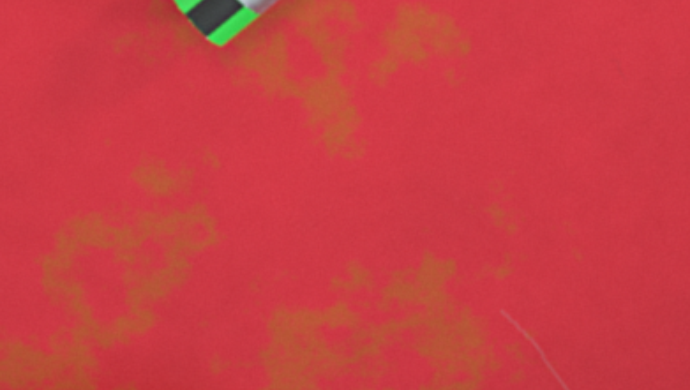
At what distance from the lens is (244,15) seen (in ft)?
1.193

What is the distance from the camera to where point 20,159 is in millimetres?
404

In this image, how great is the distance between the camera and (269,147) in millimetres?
409

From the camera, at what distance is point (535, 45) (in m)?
0.399

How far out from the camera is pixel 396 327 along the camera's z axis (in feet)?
1.456

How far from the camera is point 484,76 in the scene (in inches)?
15.86
